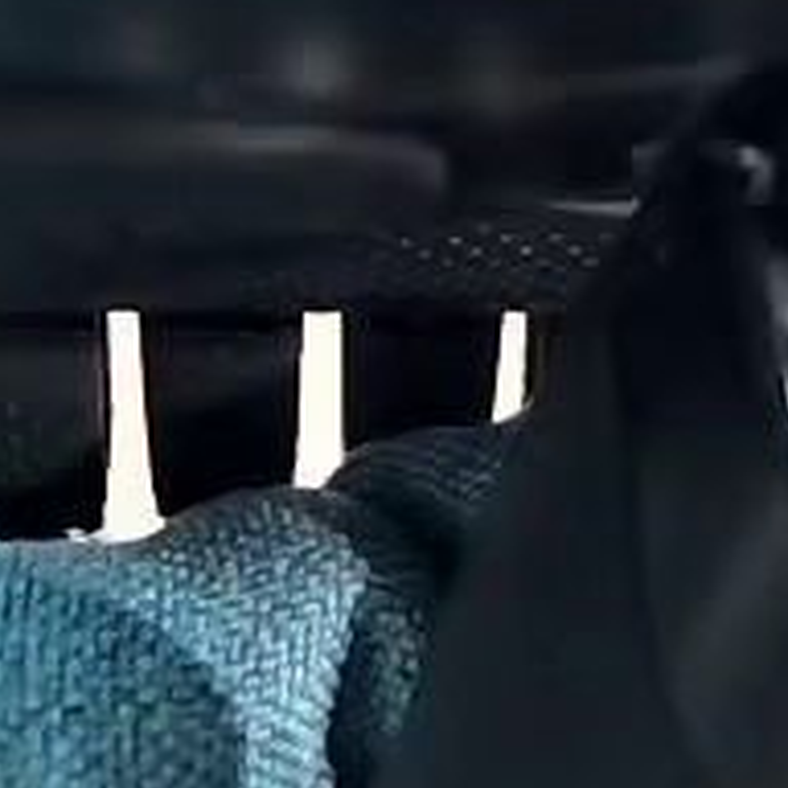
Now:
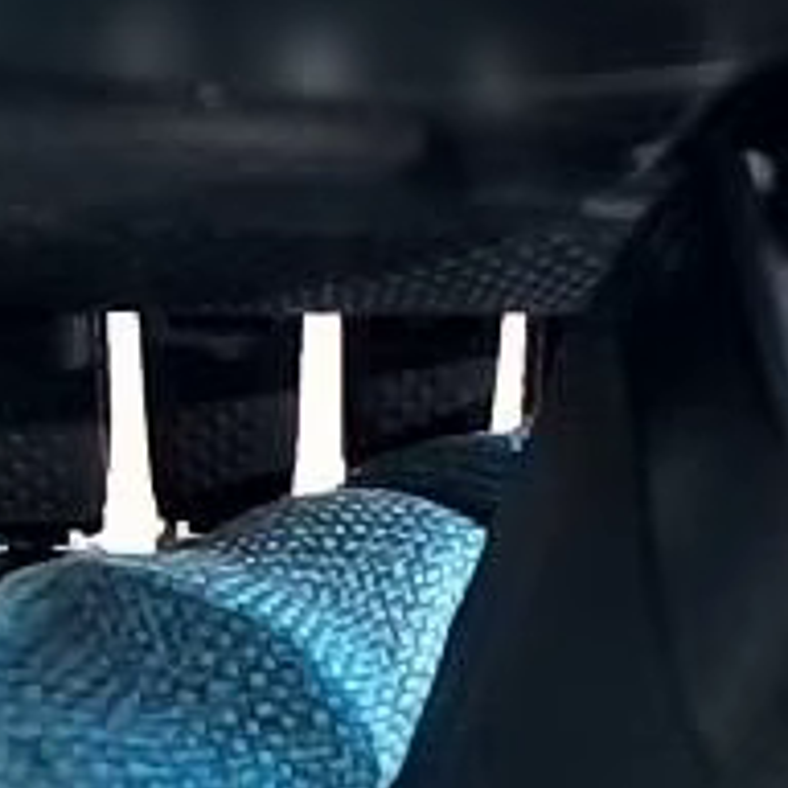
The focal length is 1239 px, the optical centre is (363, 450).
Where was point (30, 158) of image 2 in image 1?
on the gripper
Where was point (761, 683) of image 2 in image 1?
on the gripper
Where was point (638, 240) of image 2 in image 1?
on the gripper
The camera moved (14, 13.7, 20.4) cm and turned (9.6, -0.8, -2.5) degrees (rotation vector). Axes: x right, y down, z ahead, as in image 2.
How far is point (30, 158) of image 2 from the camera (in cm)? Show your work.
Match in image 1: it moves with the camera, so can't triangulate
Estimated depth ≈ 7.8 cm
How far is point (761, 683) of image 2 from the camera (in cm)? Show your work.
Match in image 1: it moves with the camera, so can't triangulate
Estimated depth ≈ 7.8 cm
